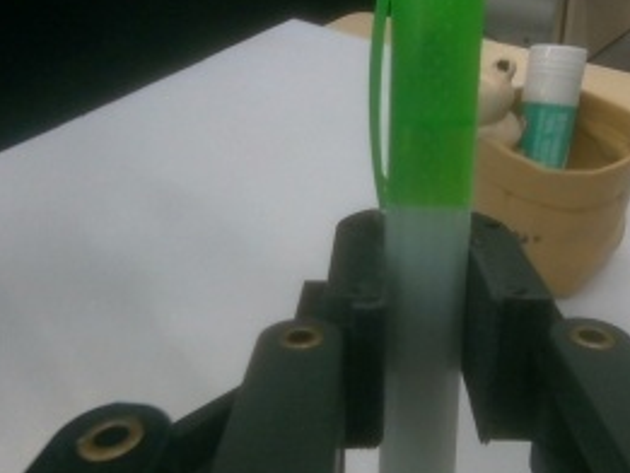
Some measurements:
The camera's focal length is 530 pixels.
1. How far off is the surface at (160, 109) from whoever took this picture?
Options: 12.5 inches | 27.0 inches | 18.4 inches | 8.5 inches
18.4 inches
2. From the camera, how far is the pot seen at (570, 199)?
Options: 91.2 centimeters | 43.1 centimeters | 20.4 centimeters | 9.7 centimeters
20.4 centimeters
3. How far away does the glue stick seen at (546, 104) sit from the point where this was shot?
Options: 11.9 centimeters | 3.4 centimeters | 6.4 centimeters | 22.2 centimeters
22.2 centimeters
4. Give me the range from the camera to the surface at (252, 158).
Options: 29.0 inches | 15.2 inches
15.2 inches
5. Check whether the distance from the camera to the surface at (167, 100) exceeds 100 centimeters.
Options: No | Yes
No
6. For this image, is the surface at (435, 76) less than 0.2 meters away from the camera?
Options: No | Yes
Yes
